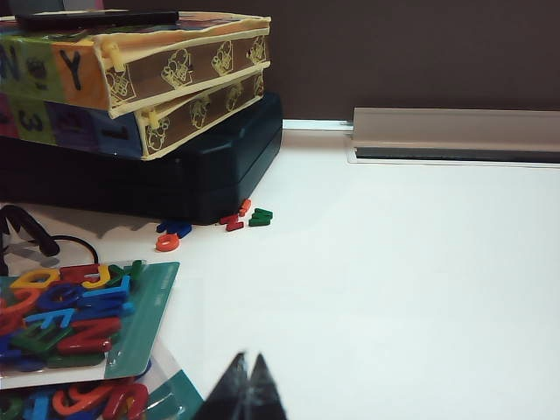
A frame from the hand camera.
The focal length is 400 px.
* **gripper tip distance to the loose letters:** 13.7 inches
* **hand lateral shift for the black case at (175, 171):** left by 4.3 inches
* **forward reach from the gripper tips to the black case:** 12.2 inches
